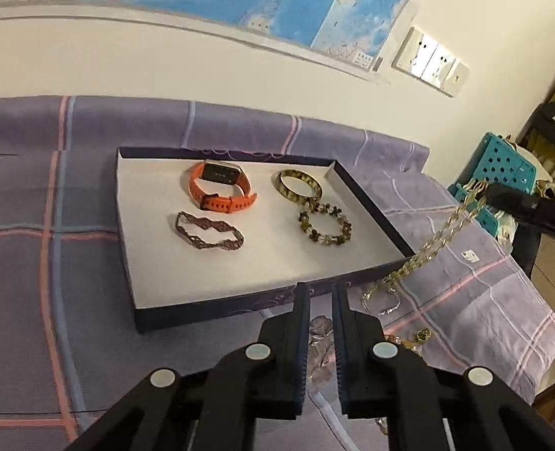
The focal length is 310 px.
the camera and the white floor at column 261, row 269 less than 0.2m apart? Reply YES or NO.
NO
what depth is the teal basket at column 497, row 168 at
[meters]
about 0.808m
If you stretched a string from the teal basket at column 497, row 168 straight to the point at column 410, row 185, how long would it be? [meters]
about 0.542m
